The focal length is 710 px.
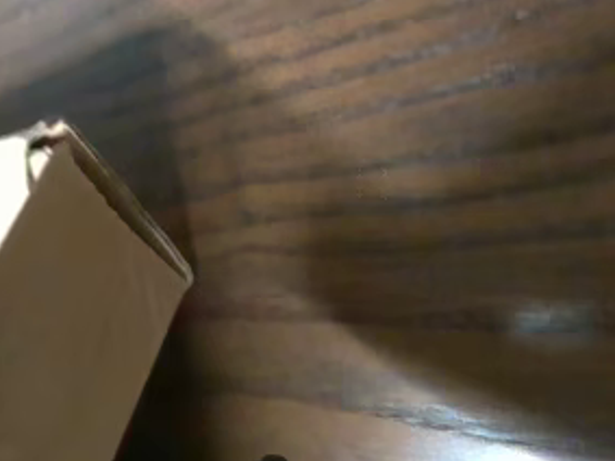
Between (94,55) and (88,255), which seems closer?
(88,255)

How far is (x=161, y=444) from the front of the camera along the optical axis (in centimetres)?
14.7

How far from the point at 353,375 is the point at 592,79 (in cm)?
5.6

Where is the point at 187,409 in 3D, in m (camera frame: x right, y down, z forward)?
(-0.025, 0.037, 0.141)

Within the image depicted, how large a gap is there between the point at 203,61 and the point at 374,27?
0.033m

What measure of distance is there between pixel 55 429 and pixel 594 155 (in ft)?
0.273

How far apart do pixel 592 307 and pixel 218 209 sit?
0.206ft

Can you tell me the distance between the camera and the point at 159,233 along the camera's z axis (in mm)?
125

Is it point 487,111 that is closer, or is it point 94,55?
point 487,111

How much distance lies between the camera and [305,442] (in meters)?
0.125

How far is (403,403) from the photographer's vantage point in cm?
11.4

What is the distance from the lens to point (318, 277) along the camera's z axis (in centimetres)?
11.9

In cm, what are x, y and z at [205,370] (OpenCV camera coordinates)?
(-2.0, 2.8, 13.6)

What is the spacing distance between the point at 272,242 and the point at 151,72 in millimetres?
41

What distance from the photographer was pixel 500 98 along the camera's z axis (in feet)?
0.325

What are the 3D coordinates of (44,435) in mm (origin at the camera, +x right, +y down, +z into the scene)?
(-39, 31, 99)

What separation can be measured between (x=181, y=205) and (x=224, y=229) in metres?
0.011

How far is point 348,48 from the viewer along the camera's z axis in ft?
0.360

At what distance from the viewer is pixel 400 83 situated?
106 millimetres

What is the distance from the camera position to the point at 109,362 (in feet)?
0.369

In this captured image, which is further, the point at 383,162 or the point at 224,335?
the point at 224,335
